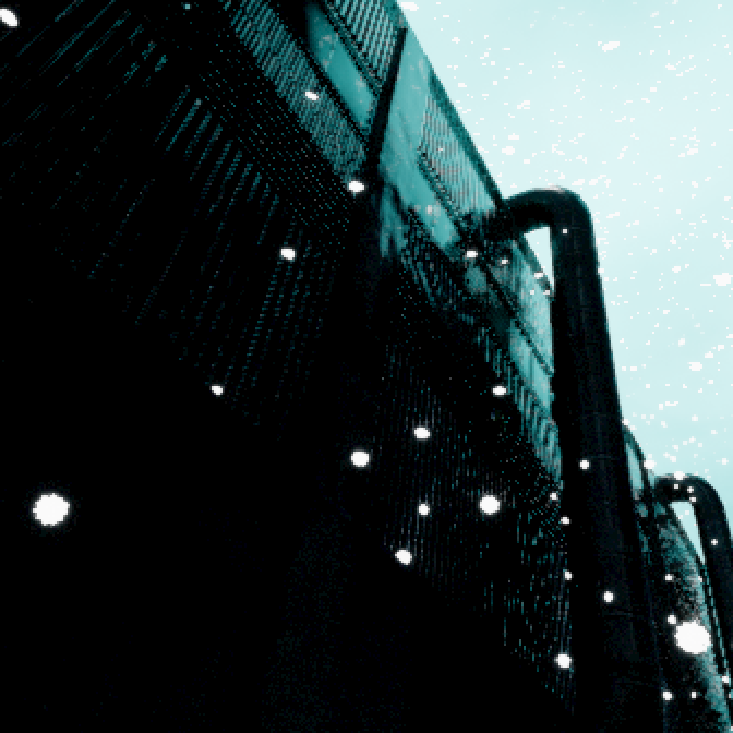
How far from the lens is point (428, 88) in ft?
45.2

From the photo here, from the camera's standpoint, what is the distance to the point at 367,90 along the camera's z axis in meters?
11.2

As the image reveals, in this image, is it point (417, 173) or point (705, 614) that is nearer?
point (417, 173)

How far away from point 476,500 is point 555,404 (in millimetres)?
6089

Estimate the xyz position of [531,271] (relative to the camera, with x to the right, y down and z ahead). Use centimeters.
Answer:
(415, -241, 1708)

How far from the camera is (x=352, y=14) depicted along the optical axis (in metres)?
11.2

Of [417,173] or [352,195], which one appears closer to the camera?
[352,195]

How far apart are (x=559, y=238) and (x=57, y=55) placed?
1146 centimetres

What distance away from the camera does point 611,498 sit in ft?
34.8

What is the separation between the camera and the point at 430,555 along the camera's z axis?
8.76 metres

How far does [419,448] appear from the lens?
9247 millimetres

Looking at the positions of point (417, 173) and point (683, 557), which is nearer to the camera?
point (417, 173)

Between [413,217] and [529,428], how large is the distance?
493 centimetres

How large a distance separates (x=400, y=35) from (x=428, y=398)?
23.9 feet

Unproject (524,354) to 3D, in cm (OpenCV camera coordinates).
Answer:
(349, -31, 1508)

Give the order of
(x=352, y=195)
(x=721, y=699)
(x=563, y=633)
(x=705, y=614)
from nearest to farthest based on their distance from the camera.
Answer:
(x=352, y=195), (x=563, y=633), (x=721, y=699), (x=705, y=614)

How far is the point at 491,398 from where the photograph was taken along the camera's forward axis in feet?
39.9

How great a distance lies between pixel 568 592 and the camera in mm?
12956

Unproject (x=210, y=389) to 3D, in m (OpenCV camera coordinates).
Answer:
(-1.32, 0.17, 6.09)

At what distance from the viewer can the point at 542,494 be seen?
13.2m

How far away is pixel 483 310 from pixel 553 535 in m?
4.38

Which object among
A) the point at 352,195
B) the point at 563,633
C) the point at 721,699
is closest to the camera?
the point at 352,195

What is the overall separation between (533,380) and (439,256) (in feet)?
15.3
